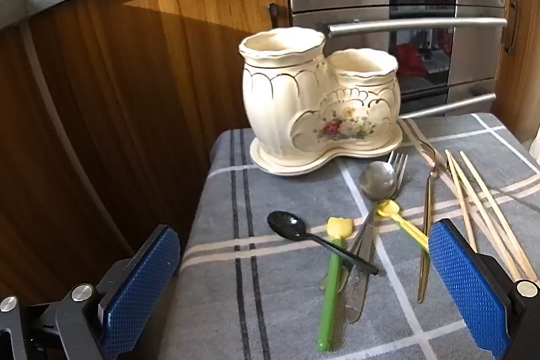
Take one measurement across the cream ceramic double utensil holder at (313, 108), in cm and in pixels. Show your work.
Real size ~ 16.3 cm
Opposite edges: (245, 105), (399, 90)
Apparent size = sqrt((399 - 245)**2 + (105 - 90)**2) = 155 px
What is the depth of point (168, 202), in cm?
62.1
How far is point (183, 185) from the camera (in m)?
0.61
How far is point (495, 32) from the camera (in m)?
0.67
